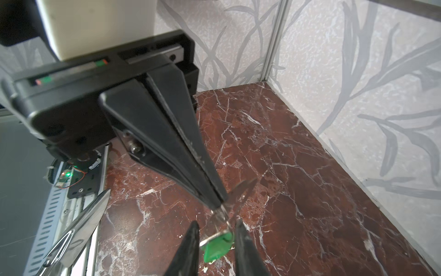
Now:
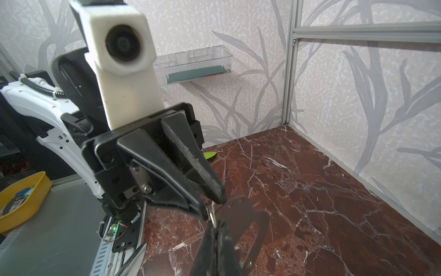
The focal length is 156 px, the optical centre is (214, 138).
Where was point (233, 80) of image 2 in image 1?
[217, 15]
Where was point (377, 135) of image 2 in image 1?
[345, 100]
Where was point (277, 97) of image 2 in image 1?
[262, 48]
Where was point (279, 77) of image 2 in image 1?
[268, 23]
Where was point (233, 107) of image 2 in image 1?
[213, 51]
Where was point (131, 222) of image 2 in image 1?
[89, 168]
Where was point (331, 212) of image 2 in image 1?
[292, 165]
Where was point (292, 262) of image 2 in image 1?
[255, 204]
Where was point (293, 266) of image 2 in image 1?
[255, 208]
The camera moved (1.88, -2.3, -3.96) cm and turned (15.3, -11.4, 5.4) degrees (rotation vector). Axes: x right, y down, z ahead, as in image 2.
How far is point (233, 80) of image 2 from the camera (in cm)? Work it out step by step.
Same point in image 1: (217, 15)
Lens distortion: small, but non-square pixels can throw off triangulation
Depth ≈ 71.5 cm
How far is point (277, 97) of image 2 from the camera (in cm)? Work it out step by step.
Same point in image 1: (262, 48)
Lens distortion: small, but non-square pixels can throw off triangulation
Depth ≈ 80.1 cm
